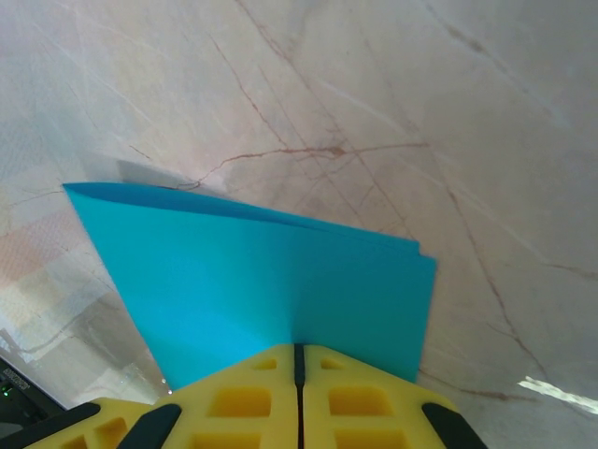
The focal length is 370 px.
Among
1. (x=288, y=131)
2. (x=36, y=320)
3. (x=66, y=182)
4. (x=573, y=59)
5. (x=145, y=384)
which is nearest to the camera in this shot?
(x=573, y=59)

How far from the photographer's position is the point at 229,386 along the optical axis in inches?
2.75

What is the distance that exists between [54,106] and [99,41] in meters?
0.032

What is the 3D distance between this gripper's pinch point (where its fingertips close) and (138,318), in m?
0.067

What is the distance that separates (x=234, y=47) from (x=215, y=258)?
48 mm

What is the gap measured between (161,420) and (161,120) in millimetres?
58

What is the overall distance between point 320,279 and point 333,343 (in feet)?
0.060

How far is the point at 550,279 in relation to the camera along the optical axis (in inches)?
2.05

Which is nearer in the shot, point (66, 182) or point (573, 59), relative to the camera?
point (573, 59)

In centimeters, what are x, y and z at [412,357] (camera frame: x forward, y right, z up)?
(7.4, 2.4, -2.7)

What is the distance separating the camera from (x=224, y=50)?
62 millimetres

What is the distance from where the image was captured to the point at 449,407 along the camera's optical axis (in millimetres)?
62

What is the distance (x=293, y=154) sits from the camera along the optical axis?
6.5cm

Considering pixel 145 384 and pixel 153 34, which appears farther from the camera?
pixel 145 384

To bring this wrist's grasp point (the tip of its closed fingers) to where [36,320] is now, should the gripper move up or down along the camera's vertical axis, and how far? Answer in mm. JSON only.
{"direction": "down", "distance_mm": 24}

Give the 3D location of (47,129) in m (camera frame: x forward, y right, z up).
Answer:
(0.105, -0.072, 0.028)

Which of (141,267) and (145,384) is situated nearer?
(141,267)

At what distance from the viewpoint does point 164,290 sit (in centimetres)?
10.8

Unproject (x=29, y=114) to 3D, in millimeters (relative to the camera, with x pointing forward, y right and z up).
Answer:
(107, -78, 33)

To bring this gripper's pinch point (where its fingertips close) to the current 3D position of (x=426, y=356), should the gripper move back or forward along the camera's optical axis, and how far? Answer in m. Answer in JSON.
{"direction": "back", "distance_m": 0.021}

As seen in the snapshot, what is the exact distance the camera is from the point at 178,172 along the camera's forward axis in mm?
84

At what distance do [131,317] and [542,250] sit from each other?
13.9 centimetres

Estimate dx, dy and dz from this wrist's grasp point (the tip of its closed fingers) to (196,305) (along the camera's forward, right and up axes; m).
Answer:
(0.011, -0.029, 0.013)

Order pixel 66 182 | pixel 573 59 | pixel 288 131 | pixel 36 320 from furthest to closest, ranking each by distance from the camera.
pixel 36 320, pixel 66 182, pixel 288 131, pixel 573 59

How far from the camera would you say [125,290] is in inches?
4.79

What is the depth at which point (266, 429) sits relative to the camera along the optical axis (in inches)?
2.23
